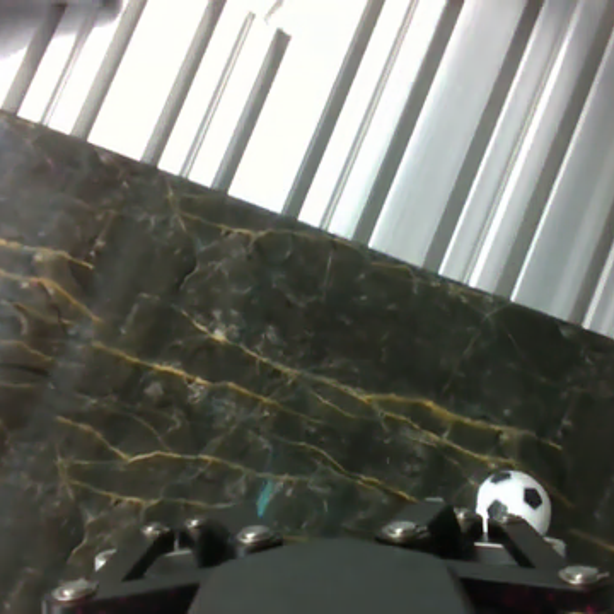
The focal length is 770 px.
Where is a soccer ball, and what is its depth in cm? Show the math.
Location: (514, 495)
Edge pixels: (478, 490), (549, 507)
Size in the image = sqrt((549 - 478)^2 + (507 - 490)^2) = 73 px
Physical size: about 3.3 cm
Depth = focal length * physical size / size in the image = 770 * 3.3 / 73 = 34.8 cm
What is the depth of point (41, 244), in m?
0.405
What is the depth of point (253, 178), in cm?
41.1
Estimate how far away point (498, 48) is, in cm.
41.9
